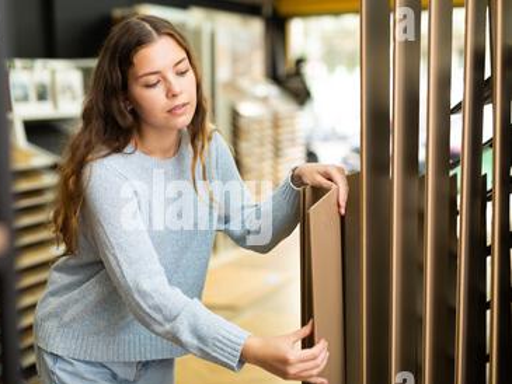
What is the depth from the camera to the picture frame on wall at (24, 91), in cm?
332.2
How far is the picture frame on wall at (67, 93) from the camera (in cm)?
356.2
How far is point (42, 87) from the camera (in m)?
3.42
